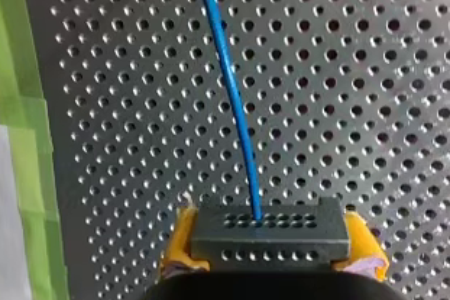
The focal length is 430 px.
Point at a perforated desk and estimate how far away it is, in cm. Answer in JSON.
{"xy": [418, 122], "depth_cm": 31.5}
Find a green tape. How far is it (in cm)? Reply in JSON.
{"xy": [16, 144], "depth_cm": 38.1}
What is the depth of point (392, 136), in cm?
32.2
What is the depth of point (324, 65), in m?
0.31
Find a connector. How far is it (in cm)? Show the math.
Pixel: (269, 231)
Edge pixels: (193, 233), (347, 233)
Size in the image = 347 − 193 = 154 px
True size ≈ 3.9 cm
Depth = focal length × true size ÷ size in the image = 430 × 3.9 ÷ 154 = 10.9 cm
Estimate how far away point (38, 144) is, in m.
0.38
